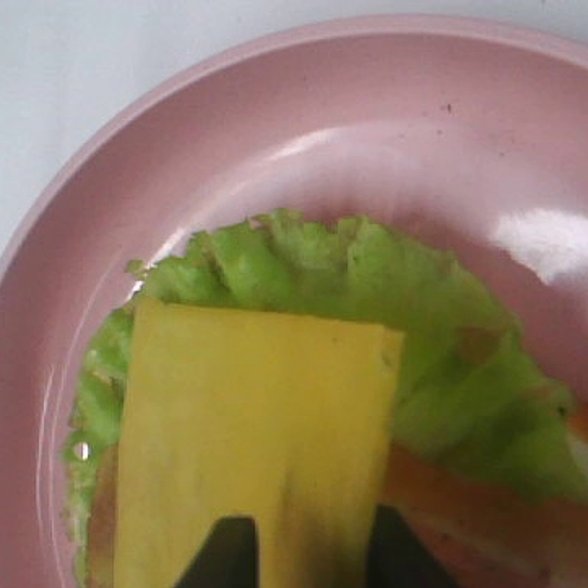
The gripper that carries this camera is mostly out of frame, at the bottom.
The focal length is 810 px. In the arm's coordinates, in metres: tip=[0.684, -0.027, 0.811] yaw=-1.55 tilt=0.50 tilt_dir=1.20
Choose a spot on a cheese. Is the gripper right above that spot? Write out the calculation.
Cheese: pixel (244, 423)
Where the gripper would land: (292, 569)
Error right in the picture ≈ -0.015 m
Error up in the picture ≈ 0.017 m
Picture right, in the arm's axes = (cos(yaw), sin(yaw)) = (cos(-1.55), sin(-1.55)) = (0.021, -1.000)
Picture up, in the arm's axes = (-sin(yaw), cos(yaw)) = (1.000, 0.021)
Move = error right * picture right + error up * picture up = -0.015 * (0.021, -1.000) + 0.017 * (1.000, 0.021) = (0.017, 0.015) m
Goal = tip + move = (0.684, -0.027) + (0.017, 0.015) = (0.701, -0.012) m
Length of the move = sqrt(0.017^2 + 0.015^2) = 0.023 m
Lined up (within 0.02 m)? 0.023 >= 0.02, so no
